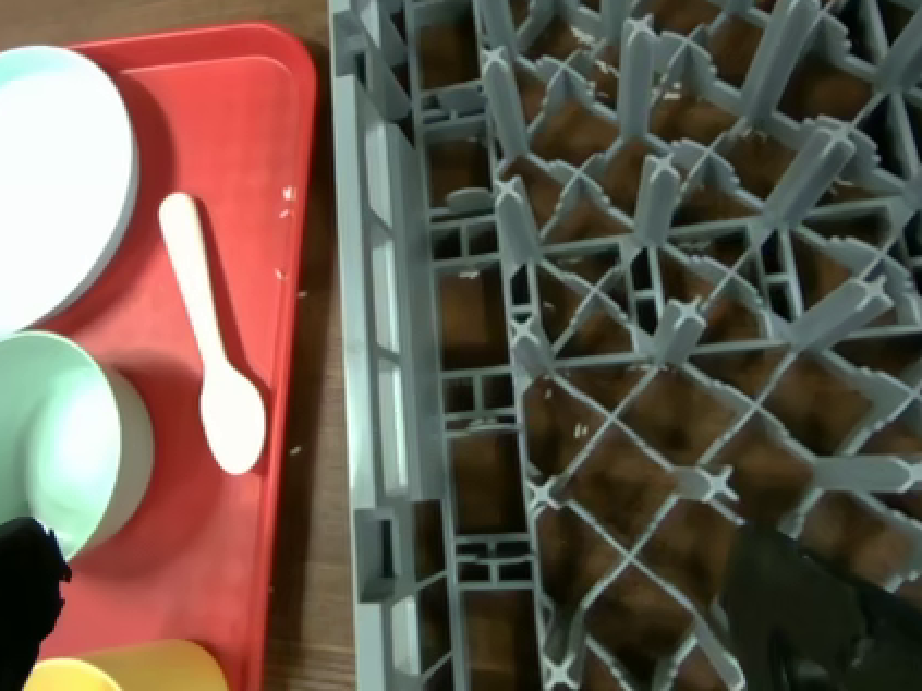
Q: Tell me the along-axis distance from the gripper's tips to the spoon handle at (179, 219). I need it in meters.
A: 0.297 m.
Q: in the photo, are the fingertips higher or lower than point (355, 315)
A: Lower.
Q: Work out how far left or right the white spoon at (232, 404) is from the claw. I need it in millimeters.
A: 79 mm to the left.
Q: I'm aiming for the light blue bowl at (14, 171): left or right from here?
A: Left.
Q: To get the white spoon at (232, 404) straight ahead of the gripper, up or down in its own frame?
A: Down.
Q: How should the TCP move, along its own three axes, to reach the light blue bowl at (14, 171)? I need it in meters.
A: 0.235 m to the left / 0.039 m down / 0.357 m forward.
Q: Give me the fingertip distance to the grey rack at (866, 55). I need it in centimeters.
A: 32.2 cm.
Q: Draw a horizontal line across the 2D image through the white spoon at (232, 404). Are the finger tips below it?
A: Yes.
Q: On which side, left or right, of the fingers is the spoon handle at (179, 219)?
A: Left.
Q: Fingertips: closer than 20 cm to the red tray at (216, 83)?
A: No.
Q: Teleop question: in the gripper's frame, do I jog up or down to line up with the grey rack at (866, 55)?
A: Up.
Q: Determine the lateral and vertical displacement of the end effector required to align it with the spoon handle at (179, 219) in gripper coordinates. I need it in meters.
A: 0.116 m to the left / 0.051 m down.
